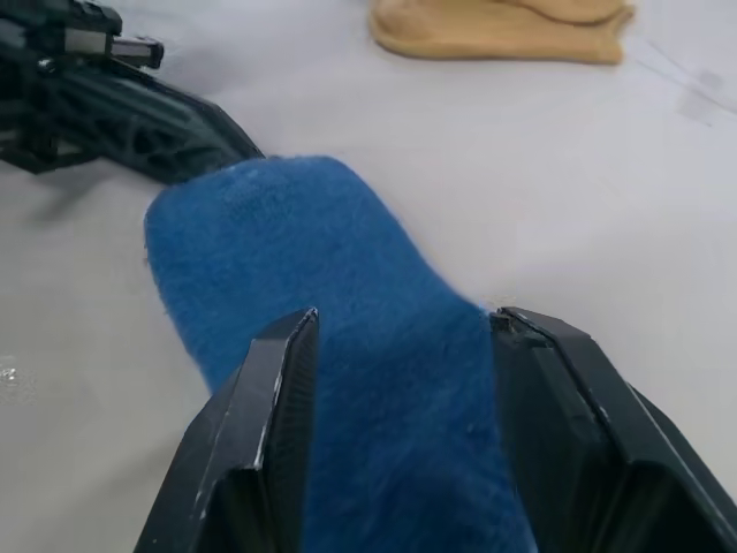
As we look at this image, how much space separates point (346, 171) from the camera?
163 mm

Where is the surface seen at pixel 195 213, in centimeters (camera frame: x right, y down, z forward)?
(-5.3, -2.0, 14.2)

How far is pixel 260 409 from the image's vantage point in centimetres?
6.4

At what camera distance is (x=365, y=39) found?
0.25 metres

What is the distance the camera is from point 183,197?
0.488 feet

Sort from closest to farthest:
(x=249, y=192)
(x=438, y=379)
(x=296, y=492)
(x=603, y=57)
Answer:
(x=296, y=492) < (x=438, y=379) < (x=249, y=192) < (x=603, y=57)

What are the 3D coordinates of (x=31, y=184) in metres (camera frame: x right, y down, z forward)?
(-0.128, -0.036, 0.173)

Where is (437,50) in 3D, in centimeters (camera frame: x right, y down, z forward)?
(3.9, -12.0, 23.7)

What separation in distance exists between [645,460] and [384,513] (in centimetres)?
5.3

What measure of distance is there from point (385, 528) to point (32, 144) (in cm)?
16.1

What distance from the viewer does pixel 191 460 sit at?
59 mm

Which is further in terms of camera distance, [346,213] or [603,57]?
[603,57]

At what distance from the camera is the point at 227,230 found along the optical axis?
0.439 ft

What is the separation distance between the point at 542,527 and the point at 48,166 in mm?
179

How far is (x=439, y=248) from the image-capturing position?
15.9 centimetres

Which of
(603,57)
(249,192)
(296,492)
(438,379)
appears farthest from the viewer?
(603,57)

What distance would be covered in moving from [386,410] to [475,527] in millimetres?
29

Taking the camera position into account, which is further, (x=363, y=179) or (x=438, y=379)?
(x=363, y=179)

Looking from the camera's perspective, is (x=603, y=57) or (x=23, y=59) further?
(x=603, y=57)

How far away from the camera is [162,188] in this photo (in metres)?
0.17

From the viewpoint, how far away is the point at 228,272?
0.411ft

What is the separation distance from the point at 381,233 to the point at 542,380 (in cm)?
8.2

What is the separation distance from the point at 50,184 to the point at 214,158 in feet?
0.24
